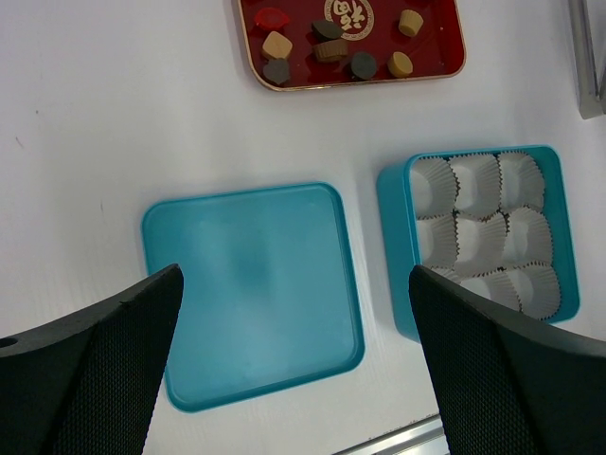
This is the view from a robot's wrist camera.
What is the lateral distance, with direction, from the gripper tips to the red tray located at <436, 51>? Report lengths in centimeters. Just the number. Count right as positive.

15.5

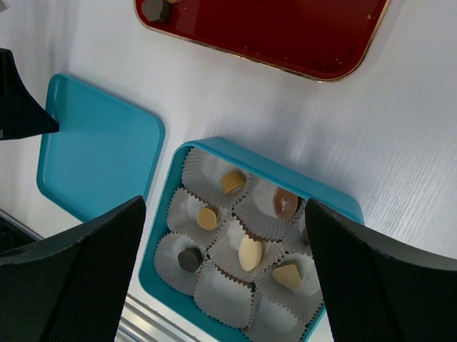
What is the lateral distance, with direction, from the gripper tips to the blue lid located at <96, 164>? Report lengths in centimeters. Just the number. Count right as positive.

-17.9

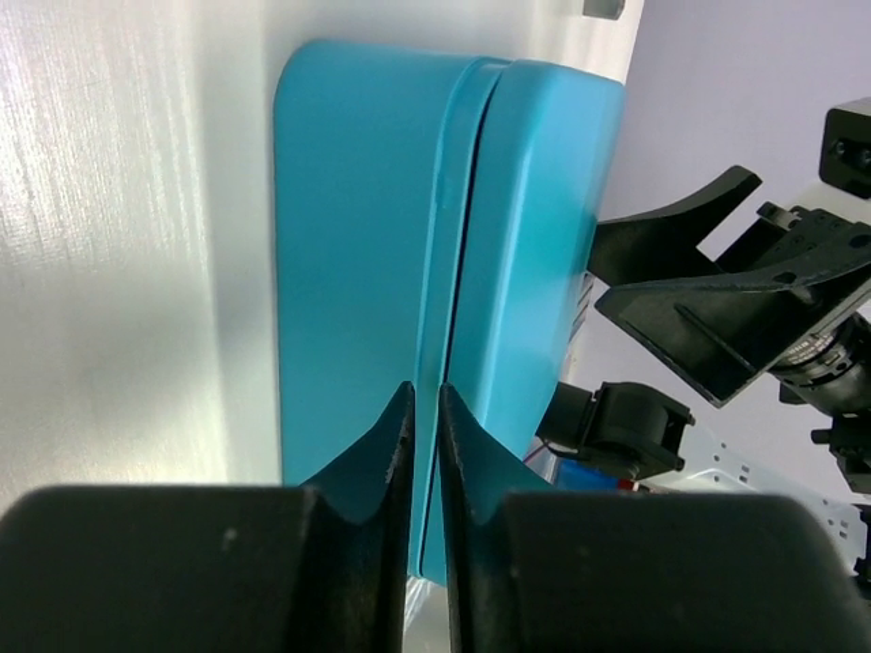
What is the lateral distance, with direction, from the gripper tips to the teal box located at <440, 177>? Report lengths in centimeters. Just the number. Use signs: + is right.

0.4

